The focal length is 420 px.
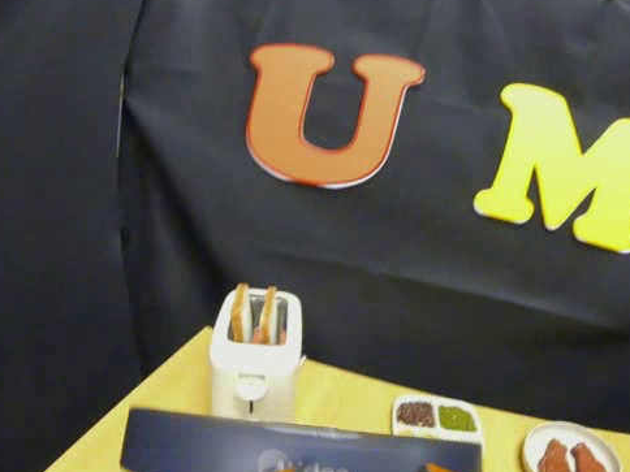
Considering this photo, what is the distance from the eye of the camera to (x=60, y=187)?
69.3cm

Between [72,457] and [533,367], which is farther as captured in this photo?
[533,367]

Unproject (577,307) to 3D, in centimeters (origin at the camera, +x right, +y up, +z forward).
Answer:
(49.7, -14.1, 66.5)

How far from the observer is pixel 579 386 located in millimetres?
682

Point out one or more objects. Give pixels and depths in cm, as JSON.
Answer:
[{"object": "divided tray", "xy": [435, 420], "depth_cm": 56.8}, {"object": "plate", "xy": [573, 464], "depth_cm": 45.6}, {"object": "white toaster", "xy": [255, 371], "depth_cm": 47.5}]

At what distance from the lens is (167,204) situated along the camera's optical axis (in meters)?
0.832

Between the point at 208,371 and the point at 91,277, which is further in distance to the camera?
the point at 91,277

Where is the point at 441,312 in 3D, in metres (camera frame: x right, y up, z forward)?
(0.235, -0.160, 0.732)

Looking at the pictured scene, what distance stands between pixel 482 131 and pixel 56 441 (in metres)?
1.178

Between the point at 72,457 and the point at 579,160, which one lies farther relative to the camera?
the point at 579,160

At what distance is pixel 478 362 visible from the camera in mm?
732

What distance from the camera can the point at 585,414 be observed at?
2.243 ft

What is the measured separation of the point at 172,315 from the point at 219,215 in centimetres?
30.5

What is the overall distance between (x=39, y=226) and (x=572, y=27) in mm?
1050

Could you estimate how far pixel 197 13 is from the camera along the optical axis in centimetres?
70.9

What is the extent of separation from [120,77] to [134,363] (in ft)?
2.469

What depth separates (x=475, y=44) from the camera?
62.7cm

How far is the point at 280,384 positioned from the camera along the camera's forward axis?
1.605 ft
